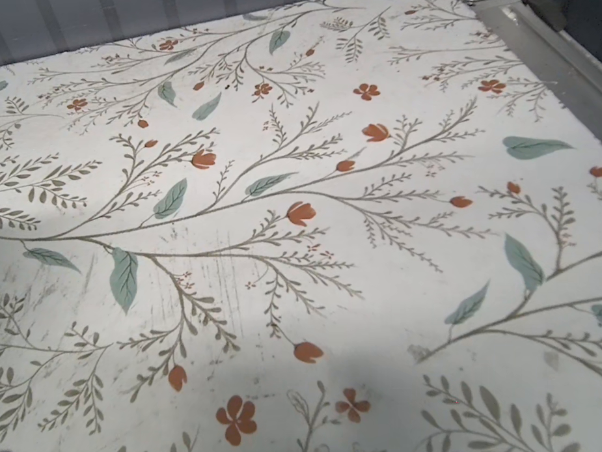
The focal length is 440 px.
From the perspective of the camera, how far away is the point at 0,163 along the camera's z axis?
28.6cm

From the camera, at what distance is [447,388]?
0.629 feet

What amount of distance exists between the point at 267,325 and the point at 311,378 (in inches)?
1.21

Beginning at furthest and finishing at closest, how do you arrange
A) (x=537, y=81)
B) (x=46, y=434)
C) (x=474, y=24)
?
(x=474, y=24) → (x=537, y=81) → (x=46, y=434)

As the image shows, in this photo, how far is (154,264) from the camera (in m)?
0.230

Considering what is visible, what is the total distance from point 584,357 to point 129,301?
0.665 ft

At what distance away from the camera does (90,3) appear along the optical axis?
0.367m

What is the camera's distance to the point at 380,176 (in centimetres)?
26.7

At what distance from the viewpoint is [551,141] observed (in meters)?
0.278

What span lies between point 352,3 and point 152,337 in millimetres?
319

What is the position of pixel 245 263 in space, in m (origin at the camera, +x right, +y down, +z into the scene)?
(-0.031, 0.018, 0.230)

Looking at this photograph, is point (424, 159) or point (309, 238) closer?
point (309, 238)

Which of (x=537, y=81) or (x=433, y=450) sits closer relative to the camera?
(x=433, y=450)

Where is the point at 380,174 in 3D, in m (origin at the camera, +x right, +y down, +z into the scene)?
(0.043, -0.028, 0.268)

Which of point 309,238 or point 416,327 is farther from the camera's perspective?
point 309,238

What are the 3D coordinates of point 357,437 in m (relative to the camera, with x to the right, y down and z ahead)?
(0.021, 0.078, 0.179)

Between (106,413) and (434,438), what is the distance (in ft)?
0.444

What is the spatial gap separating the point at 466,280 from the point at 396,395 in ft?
0.214

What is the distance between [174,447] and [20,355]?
93 mm

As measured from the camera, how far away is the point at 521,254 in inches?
9.07

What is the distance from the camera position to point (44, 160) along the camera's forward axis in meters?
0.287

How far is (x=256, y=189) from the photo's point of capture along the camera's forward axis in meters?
0.263

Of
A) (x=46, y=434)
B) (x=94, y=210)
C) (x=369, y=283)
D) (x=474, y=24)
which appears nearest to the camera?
(x=46, y=434)
